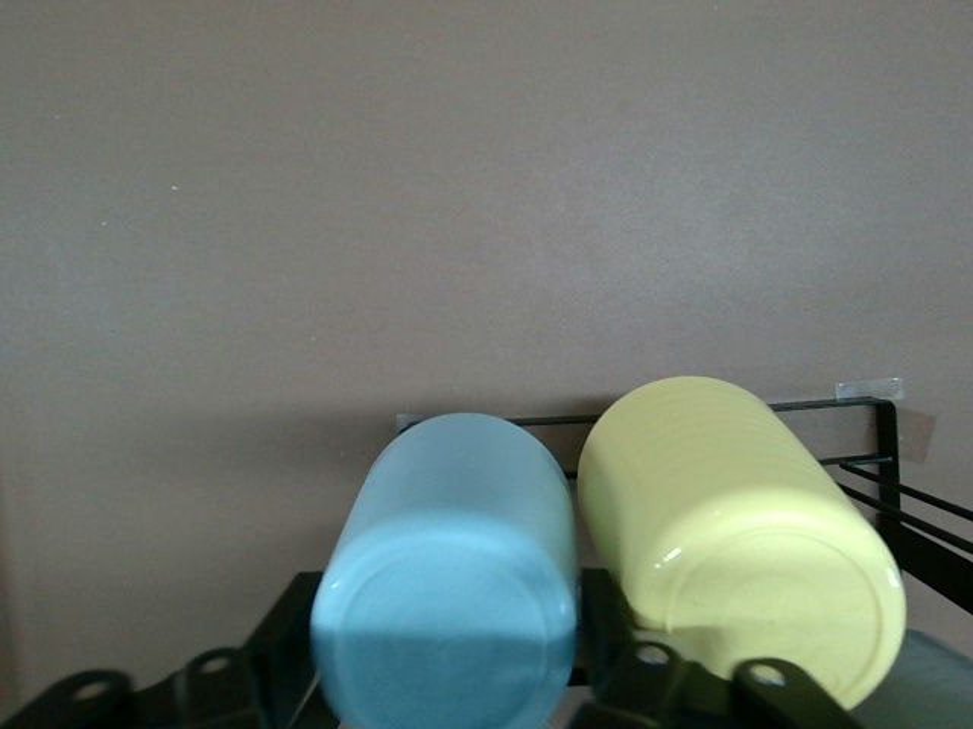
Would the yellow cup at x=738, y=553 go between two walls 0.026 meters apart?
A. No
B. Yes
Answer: A
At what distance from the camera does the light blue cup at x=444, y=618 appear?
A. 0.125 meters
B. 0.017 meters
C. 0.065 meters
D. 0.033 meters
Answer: A
